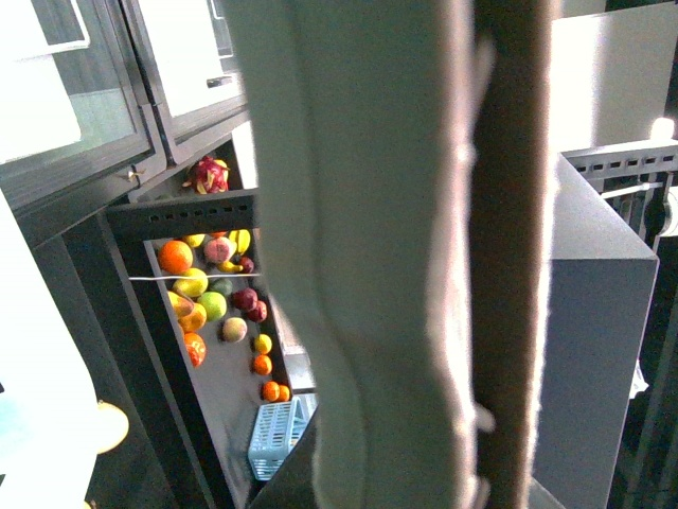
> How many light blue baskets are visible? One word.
One
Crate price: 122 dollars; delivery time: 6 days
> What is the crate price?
The crate price is 122 dollars.
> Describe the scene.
Assorted fruit, mostly orange, yellow and red, is spread over a dark grey surface beside dark-framed structures. A large, blurry pale green and dark shape runs down the middle of the view and blocks much of it. A light blue basket sits near the bottom.
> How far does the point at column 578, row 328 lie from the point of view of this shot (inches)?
11.0
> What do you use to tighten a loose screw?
A screwdriver
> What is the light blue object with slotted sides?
A plastic basket
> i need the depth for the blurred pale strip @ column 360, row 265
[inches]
2.0
